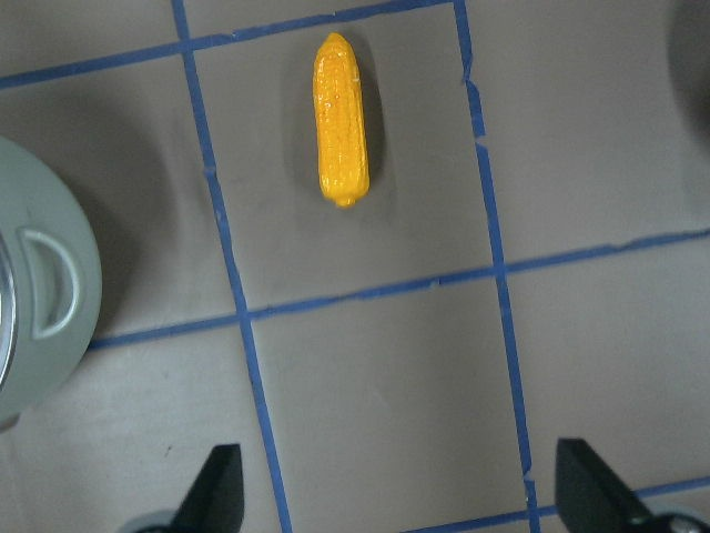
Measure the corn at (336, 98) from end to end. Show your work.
True size ≈ 13.9 cm
Edge pixels: (331, 33), (346, 207)
Size in pixels = √((346 − 331)² + (207 − 33)²) = 175 px
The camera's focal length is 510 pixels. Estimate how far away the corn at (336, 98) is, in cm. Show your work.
Depth = focal length × true size / size in pixels = 510 × 13.9 / 175 = 40.5 cm
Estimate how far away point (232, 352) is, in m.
0.467
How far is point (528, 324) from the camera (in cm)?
46.6
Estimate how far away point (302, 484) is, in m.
0.483
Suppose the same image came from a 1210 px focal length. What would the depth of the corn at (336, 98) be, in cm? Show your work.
Depth = focal length × true size / size in pixels = 1210 × 13.9 / 175 = 96.1 cm
